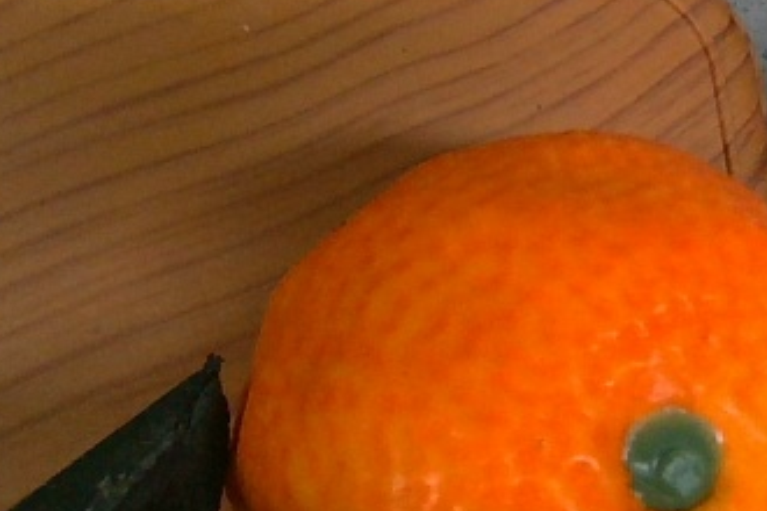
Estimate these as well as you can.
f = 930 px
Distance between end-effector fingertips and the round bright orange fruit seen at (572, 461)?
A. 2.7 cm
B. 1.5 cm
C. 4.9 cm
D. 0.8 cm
A

